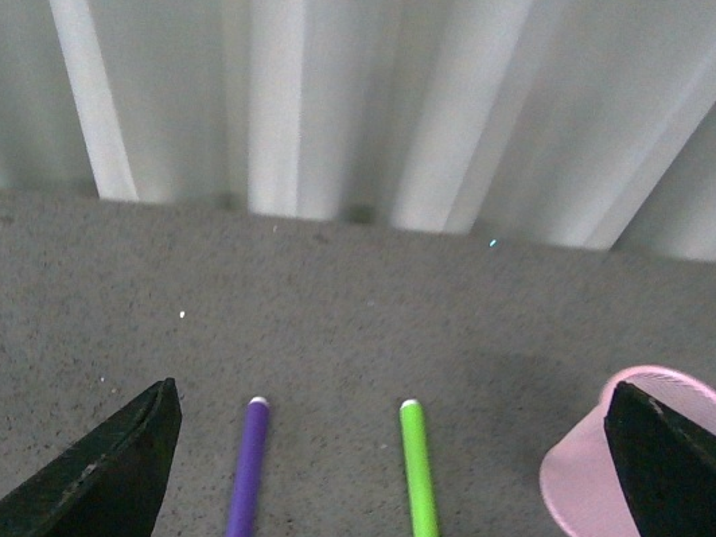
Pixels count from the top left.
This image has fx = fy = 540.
Question: i need the depth for the spot at pixel (450, 514)
Answer: 13.5 inches

Question: What is the depth value of the spot at pixel (164, 430)?
Answer: 3.6 inches

Question: Find the distance between the spot at pixel (63, 271) and the camera.
Answer: 17.1 inches

Question: Say the depth of the spot at pixel (442, 464).
Answer: 14.5 inches

Question: What's the depth of the spot at pixel (54, 11) in this frame?
Answer: 15.0 inches

Question: What's the camera's distance to the spot at pixel (3, 7)?
Answer: 16.6 inches

